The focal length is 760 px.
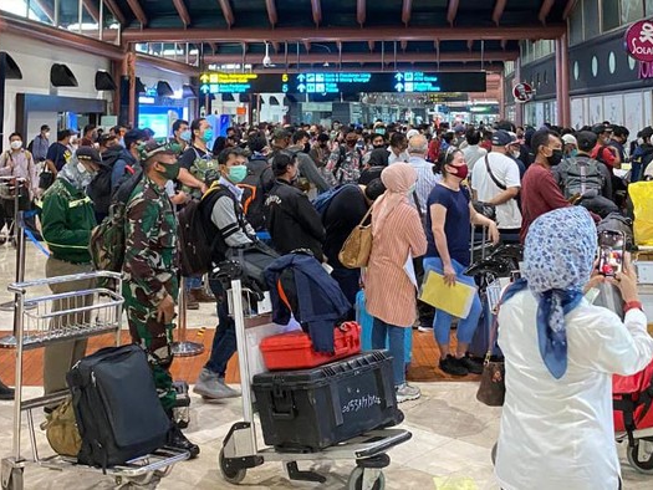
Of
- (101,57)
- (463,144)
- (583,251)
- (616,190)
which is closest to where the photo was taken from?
(583,251)

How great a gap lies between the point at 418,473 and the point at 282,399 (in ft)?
2.69

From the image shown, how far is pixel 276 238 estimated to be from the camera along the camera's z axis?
459 centimetres

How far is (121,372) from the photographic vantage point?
2.98 m

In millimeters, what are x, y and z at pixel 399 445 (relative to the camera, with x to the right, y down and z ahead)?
(372, 1017, 3833)

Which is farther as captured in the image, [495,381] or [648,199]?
[648,199]

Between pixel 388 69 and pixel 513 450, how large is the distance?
25.6 meters

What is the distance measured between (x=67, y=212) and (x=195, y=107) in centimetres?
2146

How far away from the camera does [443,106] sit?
148ft

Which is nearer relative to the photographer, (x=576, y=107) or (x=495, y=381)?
(x=495, y=381)

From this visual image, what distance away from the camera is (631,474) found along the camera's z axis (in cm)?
344

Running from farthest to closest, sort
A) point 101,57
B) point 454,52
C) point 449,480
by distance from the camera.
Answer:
point 454,52
point 101,57
point 449,480

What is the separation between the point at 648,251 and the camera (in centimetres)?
397

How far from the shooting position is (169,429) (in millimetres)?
3172

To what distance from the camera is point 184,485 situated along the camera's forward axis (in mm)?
3361

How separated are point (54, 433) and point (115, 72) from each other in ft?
52.8

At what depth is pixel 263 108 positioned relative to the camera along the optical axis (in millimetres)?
33882

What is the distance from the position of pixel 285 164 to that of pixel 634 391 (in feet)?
7.67

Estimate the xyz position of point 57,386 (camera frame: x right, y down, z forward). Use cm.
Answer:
(-147, 77, 413)

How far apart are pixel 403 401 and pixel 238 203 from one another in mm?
1524

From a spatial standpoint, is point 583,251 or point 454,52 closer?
point 583,251

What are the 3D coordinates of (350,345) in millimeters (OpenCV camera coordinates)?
(105, 443, 3351)

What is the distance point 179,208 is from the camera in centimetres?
669
